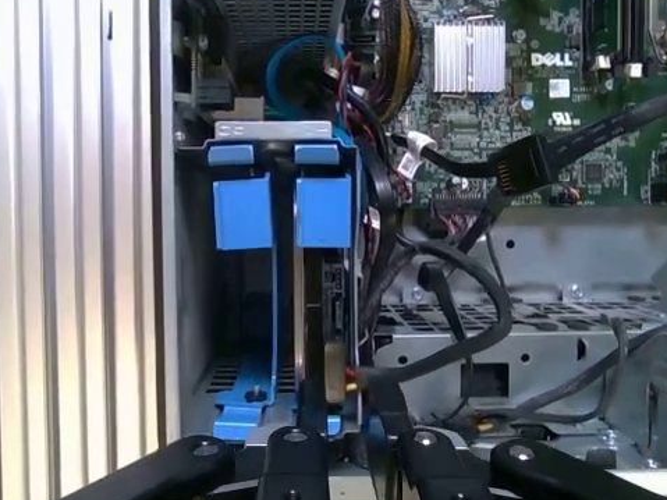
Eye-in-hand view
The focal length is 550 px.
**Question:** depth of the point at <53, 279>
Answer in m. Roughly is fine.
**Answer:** 0.35 m

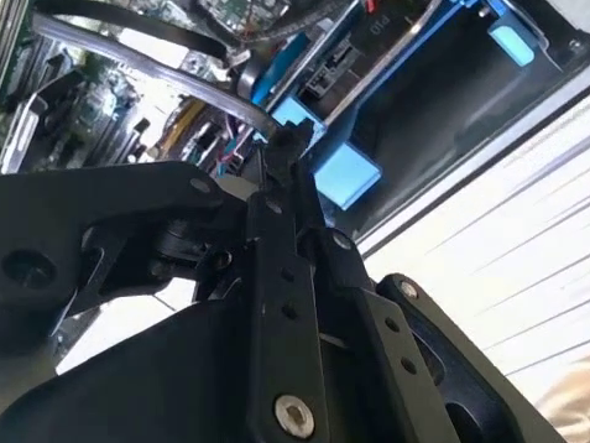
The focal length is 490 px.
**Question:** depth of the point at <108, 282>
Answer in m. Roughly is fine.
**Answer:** 0.09 m

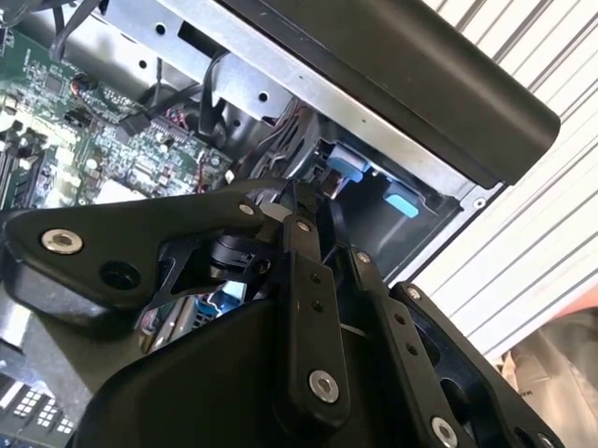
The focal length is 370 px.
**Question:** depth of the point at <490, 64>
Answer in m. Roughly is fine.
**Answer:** 0.13 m

